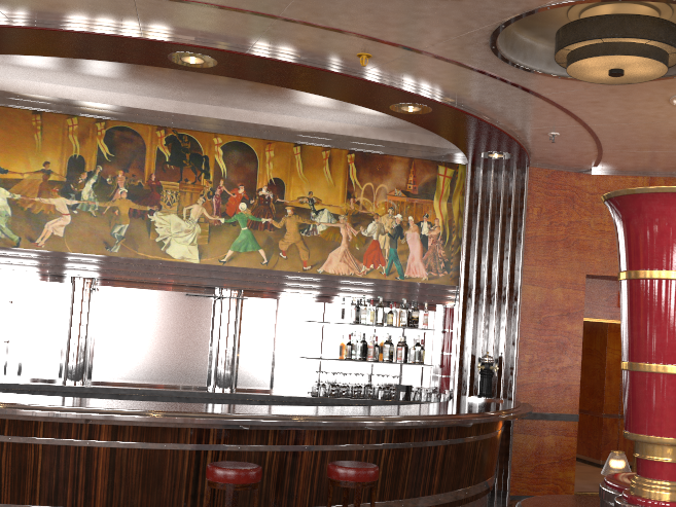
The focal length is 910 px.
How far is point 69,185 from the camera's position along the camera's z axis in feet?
29.3

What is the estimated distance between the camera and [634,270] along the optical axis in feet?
7.31

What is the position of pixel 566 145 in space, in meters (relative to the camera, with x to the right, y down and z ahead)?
(2.23, -1.06, 8.85)

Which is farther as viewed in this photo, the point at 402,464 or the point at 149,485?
the point at 402,464

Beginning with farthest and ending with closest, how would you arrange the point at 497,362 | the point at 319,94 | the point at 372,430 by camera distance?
1. the point at 497,362
2. the point at 319,94
3. the point at 372,430

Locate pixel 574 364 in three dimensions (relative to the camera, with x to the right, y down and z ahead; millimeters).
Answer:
(2564, 1204, 9737)

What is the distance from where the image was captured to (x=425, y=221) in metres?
9.75

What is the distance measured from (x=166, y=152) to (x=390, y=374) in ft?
10.8

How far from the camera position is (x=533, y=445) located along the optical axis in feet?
31.4

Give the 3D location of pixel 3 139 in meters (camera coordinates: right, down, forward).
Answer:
(-3.14, -1.07, 8.81)

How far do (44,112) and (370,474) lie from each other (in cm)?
506

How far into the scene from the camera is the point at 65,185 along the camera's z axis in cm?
891

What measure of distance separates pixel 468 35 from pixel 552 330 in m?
4.63

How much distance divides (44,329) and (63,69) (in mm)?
2494

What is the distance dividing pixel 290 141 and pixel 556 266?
3.14 meters

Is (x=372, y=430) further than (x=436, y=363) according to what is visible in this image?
No

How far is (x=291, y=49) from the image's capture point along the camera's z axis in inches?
258

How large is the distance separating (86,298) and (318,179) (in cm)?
259

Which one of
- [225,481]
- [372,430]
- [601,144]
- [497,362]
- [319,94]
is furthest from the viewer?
[497,362]

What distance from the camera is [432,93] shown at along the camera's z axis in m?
7.34

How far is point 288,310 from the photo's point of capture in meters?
9.55

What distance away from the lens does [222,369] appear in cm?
914

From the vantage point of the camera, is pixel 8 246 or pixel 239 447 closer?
pixel 239 447
